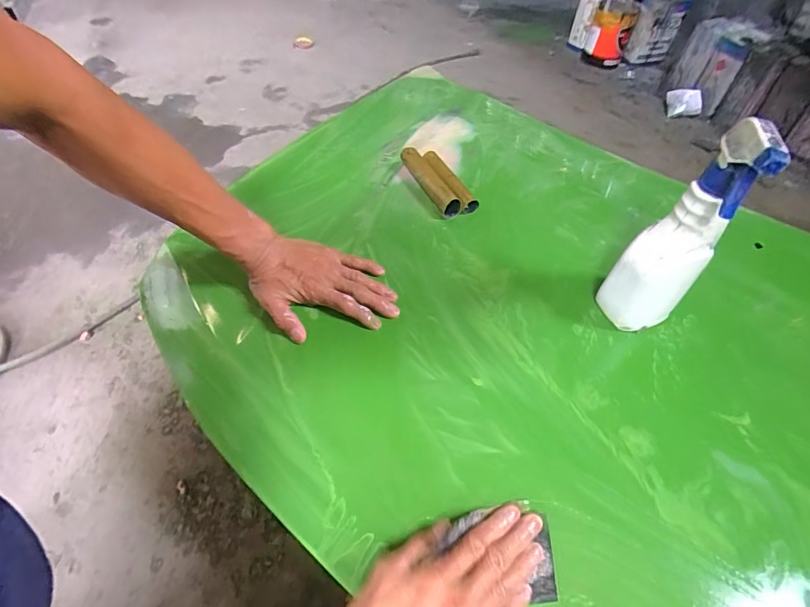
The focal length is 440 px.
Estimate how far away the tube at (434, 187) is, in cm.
63.2
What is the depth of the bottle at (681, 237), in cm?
41.7
